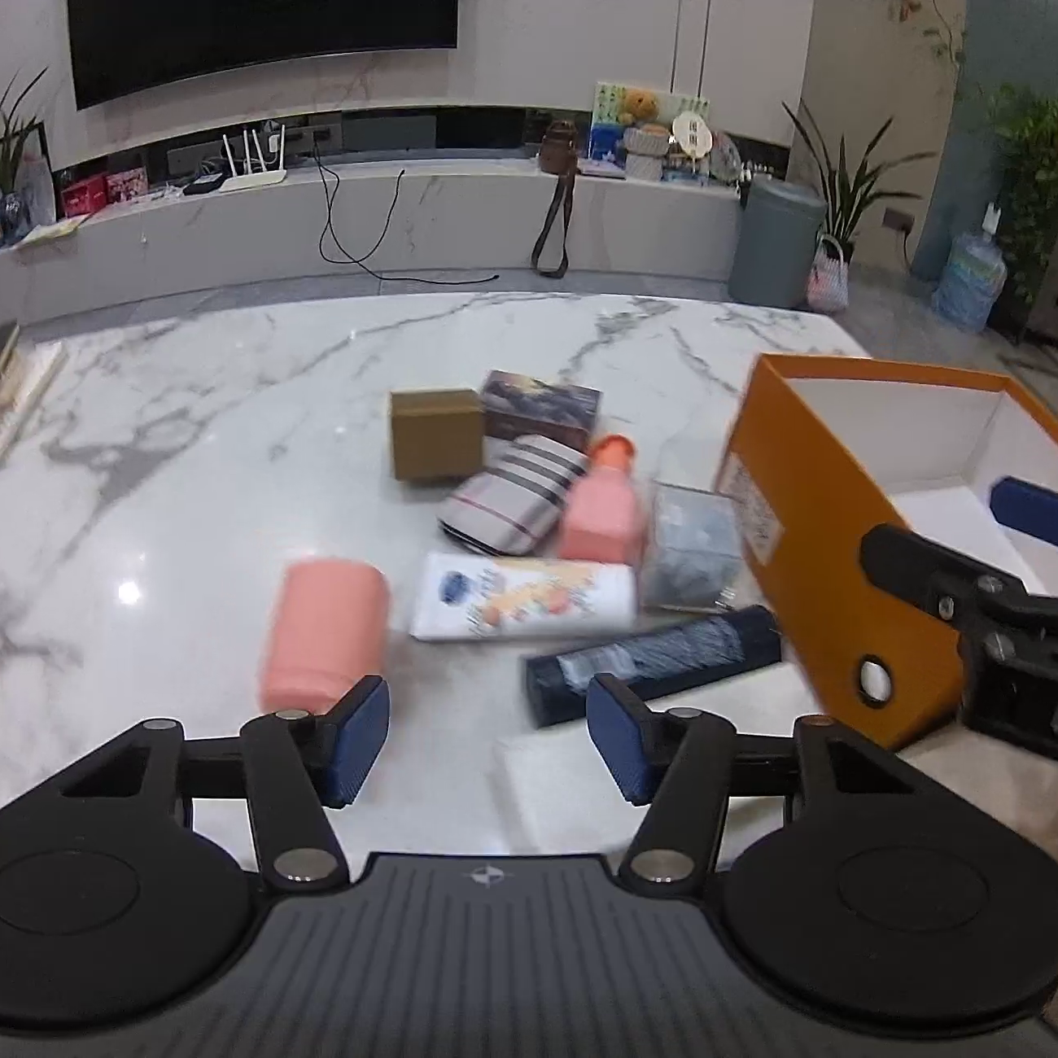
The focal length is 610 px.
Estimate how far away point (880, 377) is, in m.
0.34
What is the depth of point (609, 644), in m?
0.28
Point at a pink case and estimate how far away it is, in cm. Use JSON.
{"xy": [331, 611], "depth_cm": 26.2}
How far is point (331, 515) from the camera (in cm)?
37.7
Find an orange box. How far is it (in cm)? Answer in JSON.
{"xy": [838, 446], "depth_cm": 25.6}
